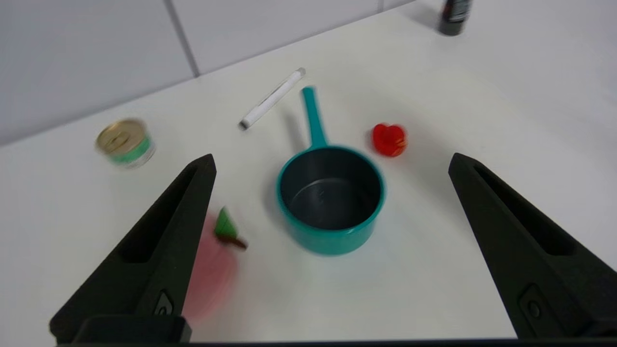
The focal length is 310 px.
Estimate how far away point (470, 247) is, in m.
0.333
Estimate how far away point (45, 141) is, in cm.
47.5
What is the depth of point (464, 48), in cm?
55.6
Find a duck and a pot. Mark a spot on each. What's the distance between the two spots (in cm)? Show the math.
Duck: at (389, 140), depth ≈ 39.6 cm
Pot: at (331, 198), depth ≈ 37.6 cm
Offset across the image ≈ 10.5 cm
Depth offset = 39.6 - 37.6 = 2.0 cm
Straight-line distance = sqrt(offset across the image^2 + depth offset^2) = sqrt(10.5^2 + 2.0^2) = 10.7 cm
